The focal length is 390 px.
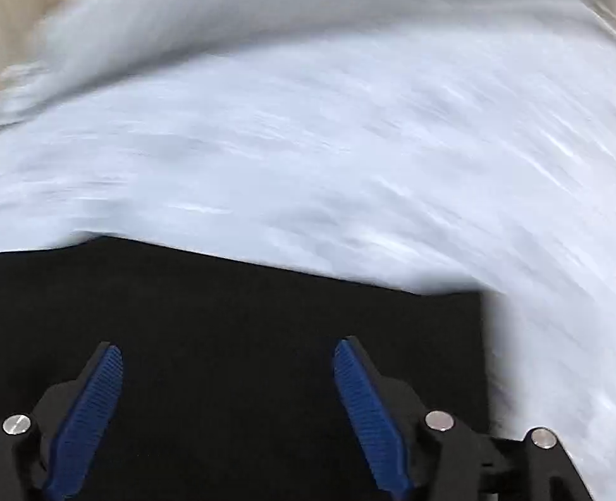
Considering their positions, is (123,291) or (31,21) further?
(31,21)

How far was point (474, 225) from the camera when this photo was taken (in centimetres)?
29.5

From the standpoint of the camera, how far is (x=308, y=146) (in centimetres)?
41.1

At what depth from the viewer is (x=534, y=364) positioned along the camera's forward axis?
0.206 metres

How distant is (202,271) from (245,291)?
4.0cm

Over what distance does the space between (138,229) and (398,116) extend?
1.044 ft

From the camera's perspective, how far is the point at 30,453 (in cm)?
5.8

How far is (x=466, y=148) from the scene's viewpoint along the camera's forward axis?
0.374 meters

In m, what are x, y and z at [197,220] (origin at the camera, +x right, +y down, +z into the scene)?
(-0.101, -0.028, 0.347)

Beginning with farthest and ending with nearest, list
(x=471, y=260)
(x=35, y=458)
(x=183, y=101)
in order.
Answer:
1. (x=183, y=101)
2. (x=471, y=260)
3. (x=35, y=458)

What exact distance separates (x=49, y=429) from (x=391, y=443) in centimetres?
7.7

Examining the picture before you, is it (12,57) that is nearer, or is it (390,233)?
(390,233)

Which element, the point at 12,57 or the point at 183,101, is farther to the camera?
the point at 12,57

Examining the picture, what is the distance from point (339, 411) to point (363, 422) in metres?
0.110

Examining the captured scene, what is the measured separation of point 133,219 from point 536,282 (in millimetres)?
366

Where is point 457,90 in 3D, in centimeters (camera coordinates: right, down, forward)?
(21.5, -21.4, 47.8)

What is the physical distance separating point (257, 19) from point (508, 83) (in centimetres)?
53.1

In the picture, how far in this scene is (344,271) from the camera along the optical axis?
11.04 inches

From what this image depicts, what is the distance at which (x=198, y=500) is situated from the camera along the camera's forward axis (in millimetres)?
168

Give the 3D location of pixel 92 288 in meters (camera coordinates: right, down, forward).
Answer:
(-0.170, 0.031, 0.275)

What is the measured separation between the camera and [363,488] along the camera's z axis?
168mm

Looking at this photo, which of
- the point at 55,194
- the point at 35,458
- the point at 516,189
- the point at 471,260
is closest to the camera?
the point at 35,458

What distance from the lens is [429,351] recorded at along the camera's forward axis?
0.218m
